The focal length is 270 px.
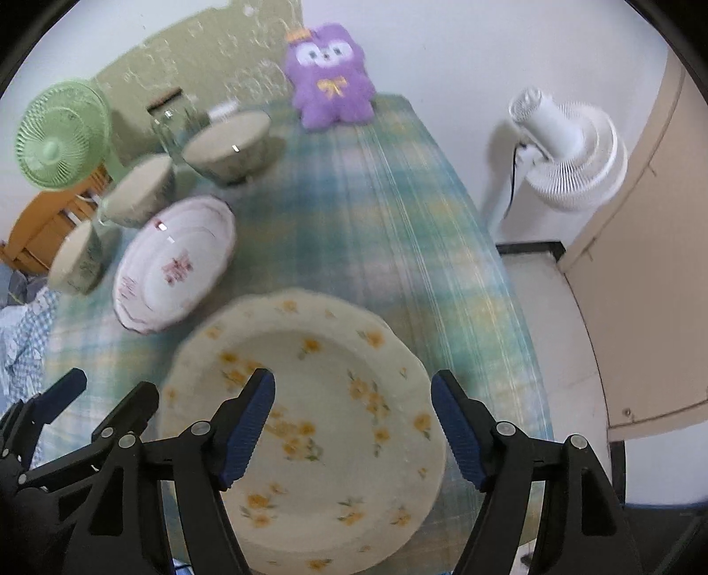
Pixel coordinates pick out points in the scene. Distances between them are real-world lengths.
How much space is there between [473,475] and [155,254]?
37.8cm

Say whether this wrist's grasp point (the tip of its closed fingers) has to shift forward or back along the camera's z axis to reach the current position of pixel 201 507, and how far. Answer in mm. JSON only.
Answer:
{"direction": "back", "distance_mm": 86}

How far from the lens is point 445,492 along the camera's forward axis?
0.539 feet

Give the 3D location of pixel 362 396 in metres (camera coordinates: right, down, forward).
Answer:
(0.007, 0.064, 0.179)

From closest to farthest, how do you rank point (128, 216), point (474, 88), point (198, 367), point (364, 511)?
point (364, 511)
point (198, 367)
point (128, 216)
point (474, 88)

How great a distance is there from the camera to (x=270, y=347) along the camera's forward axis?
19.2cm

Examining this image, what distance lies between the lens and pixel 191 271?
0.871 ft

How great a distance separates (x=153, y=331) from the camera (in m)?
0.207

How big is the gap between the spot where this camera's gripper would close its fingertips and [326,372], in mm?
61

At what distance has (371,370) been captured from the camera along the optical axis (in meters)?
0.172

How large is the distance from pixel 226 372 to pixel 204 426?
0.128 meters

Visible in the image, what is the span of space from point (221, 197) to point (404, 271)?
0.869ft

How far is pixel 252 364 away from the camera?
19.5 centimetres

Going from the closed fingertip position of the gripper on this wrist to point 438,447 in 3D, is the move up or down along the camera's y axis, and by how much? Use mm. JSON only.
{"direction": "down", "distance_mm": 49}

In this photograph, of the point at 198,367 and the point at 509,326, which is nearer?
the point at 198,367

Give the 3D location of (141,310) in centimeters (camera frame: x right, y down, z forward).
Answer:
(-23.1, 0.8, 23.5)

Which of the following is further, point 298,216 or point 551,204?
point 551,204

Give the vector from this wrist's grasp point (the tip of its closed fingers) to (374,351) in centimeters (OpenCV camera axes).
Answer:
(1.3, -0.5, 4.6)

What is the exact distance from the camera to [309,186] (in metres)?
0.314

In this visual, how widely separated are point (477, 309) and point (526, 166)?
46.6 cm

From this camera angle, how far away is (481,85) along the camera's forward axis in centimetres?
41.8

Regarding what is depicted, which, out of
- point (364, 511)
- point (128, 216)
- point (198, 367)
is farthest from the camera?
point (128, 216)

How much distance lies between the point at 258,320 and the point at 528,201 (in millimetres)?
1007

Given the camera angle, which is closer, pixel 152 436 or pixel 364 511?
pixel 364 511

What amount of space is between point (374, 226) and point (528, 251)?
3.782 feet

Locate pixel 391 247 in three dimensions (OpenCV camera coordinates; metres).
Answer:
(0.039, -0.055, 0.264)

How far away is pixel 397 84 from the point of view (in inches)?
17.01
